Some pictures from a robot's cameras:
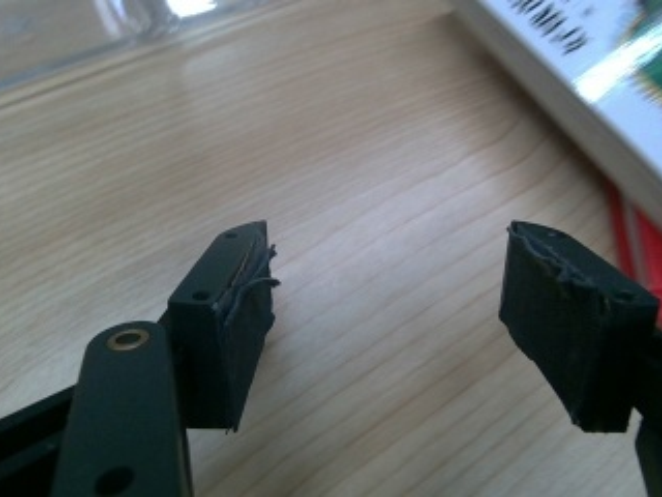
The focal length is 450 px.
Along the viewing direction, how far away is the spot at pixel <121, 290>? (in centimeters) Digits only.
11.7

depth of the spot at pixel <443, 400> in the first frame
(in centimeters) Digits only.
11.2

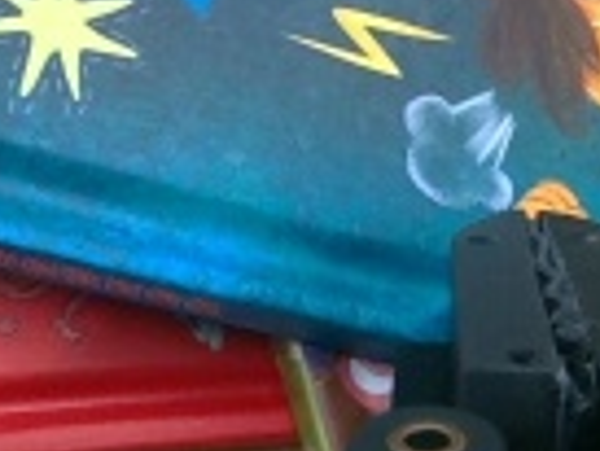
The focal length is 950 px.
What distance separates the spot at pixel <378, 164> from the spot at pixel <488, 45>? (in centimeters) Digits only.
2.8

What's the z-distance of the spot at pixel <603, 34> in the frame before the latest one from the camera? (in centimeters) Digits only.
12.3

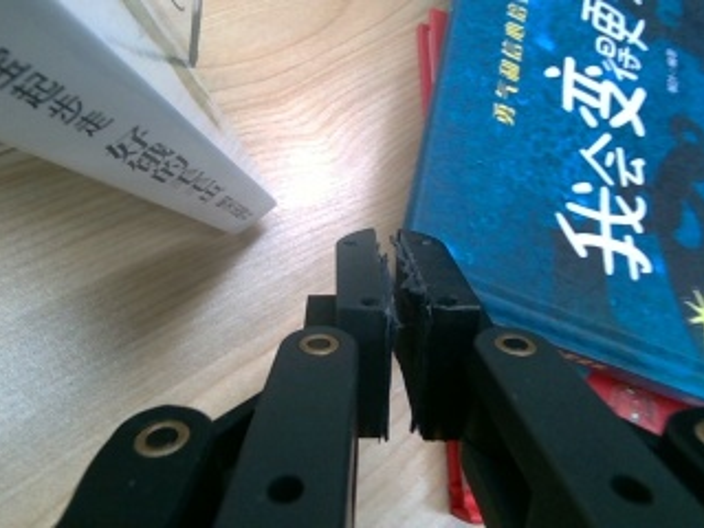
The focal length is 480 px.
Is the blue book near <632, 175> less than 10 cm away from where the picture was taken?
No

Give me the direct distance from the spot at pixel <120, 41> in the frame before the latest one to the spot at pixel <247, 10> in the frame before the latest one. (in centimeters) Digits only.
1.6

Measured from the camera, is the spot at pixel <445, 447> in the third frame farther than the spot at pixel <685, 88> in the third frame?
No

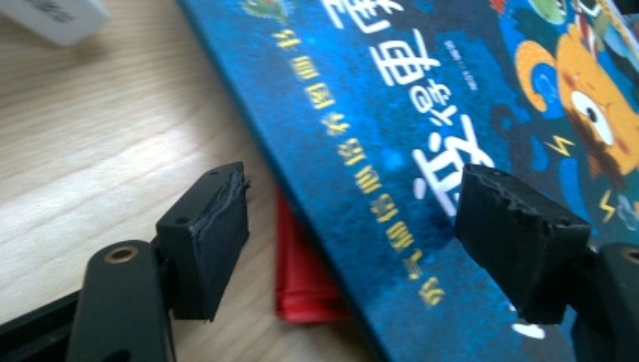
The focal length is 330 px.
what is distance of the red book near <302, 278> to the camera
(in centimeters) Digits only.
9.8

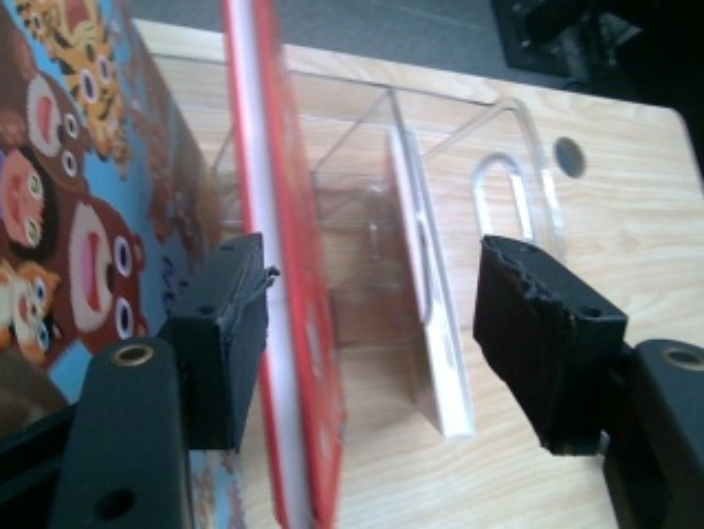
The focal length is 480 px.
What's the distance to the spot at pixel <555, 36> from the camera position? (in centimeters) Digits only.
164.7

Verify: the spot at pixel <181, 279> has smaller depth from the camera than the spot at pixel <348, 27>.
Yes

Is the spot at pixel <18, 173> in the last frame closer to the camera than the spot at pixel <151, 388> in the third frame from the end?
Yes

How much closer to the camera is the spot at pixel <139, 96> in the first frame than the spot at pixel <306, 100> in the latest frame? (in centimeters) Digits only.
13.9

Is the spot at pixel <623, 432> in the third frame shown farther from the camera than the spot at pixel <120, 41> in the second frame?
No

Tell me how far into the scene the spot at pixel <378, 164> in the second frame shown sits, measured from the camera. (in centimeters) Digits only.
11.0

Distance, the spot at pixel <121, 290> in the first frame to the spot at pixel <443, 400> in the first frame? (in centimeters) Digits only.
8.7

